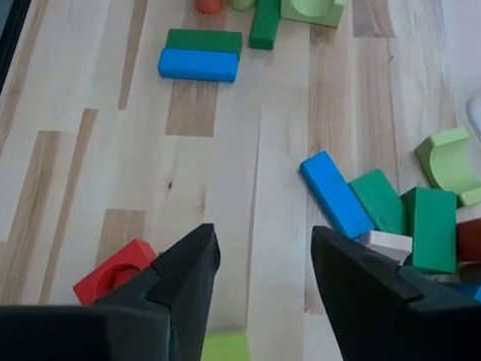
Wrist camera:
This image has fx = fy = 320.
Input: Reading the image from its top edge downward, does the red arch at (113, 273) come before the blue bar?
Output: no
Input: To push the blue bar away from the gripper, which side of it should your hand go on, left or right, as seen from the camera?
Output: left
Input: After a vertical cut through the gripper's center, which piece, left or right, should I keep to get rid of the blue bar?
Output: left
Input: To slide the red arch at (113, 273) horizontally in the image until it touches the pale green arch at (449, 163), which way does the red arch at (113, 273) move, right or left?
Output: right
